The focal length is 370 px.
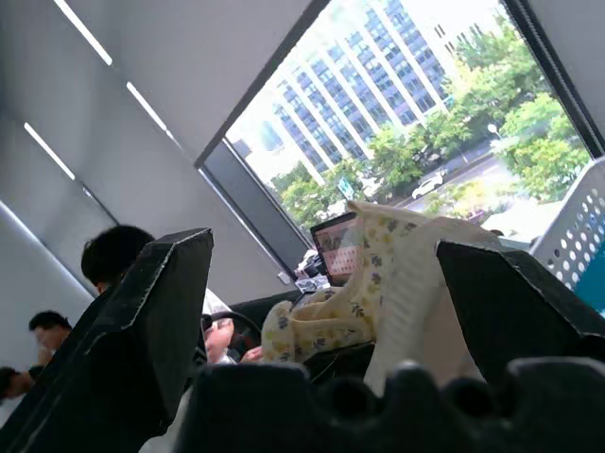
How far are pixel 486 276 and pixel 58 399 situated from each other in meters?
0.080

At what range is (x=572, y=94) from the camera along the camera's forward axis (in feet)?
2.390

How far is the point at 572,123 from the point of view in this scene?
775mm

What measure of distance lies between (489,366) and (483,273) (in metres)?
0.020

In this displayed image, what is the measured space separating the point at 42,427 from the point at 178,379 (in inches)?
0.99

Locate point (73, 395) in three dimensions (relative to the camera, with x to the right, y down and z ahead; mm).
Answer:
(-32, 25, 53)

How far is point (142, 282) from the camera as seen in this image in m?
0.066

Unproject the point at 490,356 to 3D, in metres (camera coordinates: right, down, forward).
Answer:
(0.040, 0.028, 0.078)

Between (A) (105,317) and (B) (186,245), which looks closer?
(A) (105,317)

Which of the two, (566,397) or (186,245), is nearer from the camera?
(566,397)

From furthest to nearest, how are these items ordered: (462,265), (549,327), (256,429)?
(462,265)
(549,327)
(256,429)

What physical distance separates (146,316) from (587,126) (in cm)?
93.5

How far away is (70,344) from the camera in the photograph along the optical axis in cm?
5.8

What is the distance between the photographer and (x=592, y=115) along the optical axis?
72.6 cm

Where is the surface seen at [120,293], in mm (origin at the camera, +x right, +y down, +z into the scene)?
(-30, 12, 64)

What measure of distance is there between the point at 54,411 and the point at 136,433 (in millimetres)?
17

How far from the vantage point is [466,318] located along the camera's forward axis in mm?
88

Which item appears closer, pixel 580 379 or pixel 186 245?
pixel 580 379

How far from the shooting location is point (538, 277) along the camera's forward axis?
0.069 meters

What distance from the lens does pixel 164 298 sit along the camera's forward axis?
0.223ft

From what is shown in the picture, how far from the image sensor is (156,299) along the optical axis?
0.065 metres

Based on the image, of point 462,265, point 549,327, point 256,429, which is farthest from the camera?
point 462,265

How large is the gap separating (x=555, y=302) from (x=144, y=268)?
0.073m
